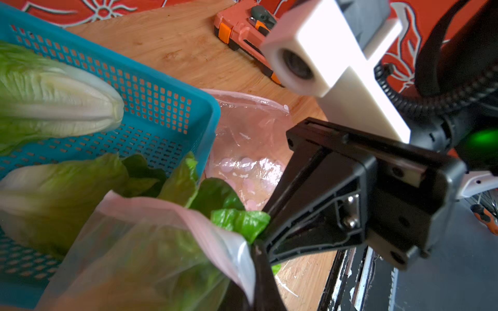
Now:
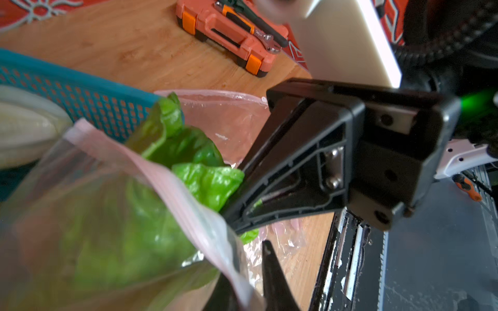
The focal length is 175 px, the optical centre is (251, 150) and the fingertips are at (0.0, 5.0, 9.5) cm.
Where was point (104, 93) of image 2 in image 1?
[155, 83]
